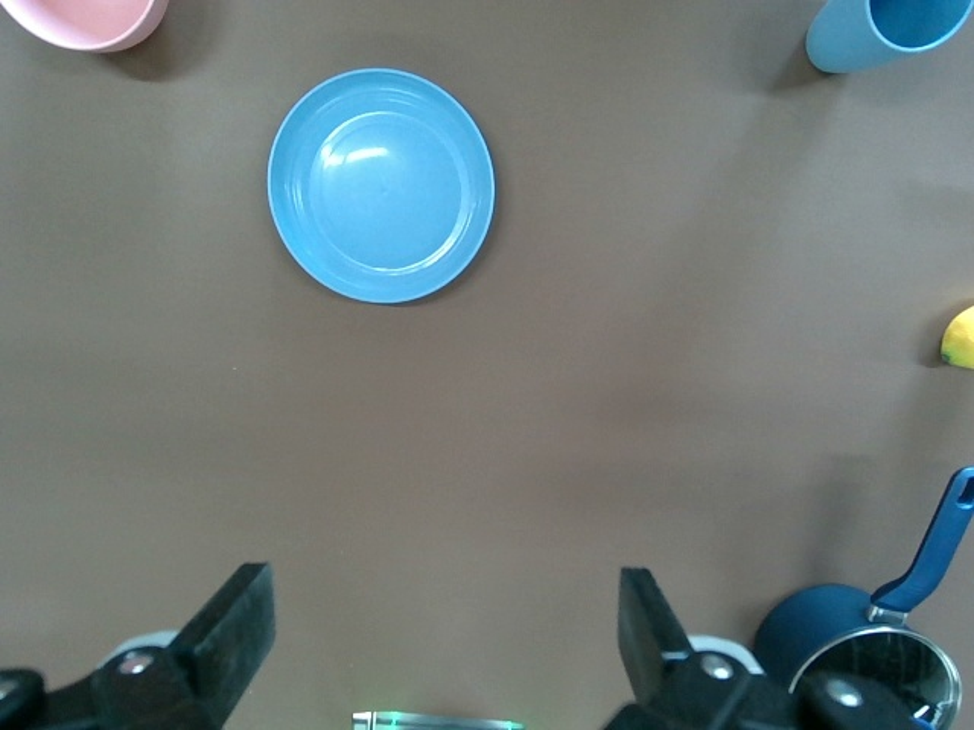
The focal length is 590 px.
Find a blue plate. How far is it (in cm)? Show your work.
Position in the image: (381, 171)
Endpoints: (381, 69), (381, 301)
Apparent span = 301 - 69 = 232 px
Real span ~ 20.1 cm
Distance = focal length * real span / apparent span = 590 * 20.1 / 232 = 51.1 cm
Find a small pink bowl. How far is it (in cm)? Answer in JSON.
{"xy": [99, 26], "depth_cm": 49.8}
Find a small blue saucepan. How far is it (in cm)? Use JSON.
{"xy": [830, 627], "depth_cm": 56.8}
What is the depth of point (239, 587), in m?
0.133
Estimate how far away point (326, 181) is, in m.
0.531
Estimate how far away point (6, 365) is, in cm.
56.9
